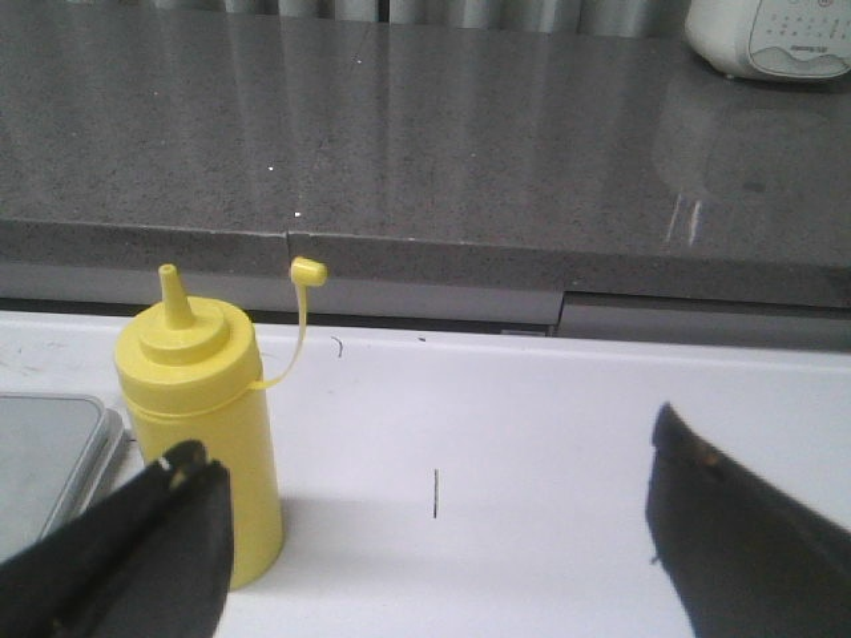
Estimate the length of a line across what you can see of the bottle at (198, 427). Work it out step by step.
True span: about 6.2 cm
Edge pixels: (145, 459), (265, 389)
Apparent span = sqrt((265 - 145)^2 + (459 - 389)^2) = 139 px
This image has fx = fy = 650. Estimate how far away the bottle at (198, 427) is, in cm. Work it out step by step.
Depth = focal length * true span / apparent span = 650 * 6.2 / 139 = 29.0 cm
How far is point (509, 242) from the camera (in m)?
0.506
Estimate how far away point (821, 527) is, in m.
0.080
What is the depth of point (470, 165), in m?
0.611
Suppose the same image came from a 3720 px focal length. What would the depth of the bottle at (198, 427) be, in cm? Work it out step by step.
Depth = focal length * true span / apparent span = 3720 * 6.2 / 139 = 165.9 cm
